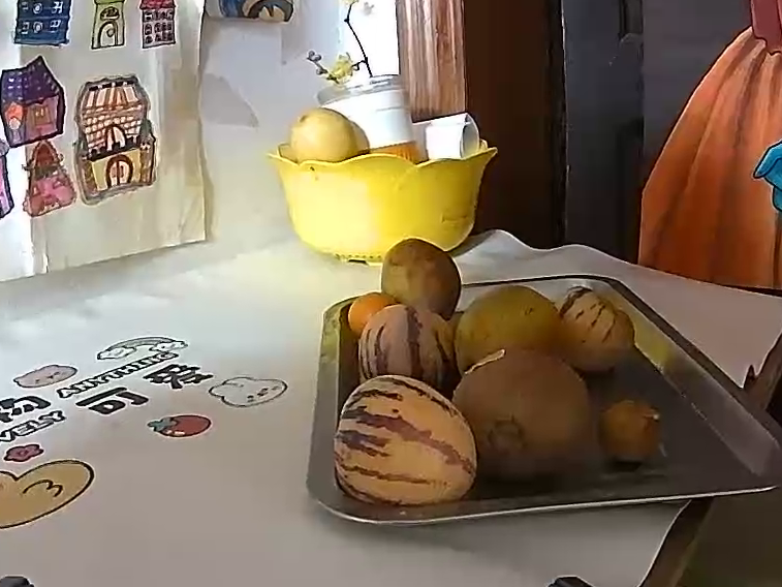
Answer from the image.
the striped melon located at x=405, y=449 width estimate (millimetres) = 49
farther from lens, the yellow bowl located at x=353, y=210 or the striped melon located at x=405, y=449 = yellow bowl
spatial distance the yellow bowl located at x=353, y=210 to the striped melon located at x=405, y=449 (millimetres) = 414
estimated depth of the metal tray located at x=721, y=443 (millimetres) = 305
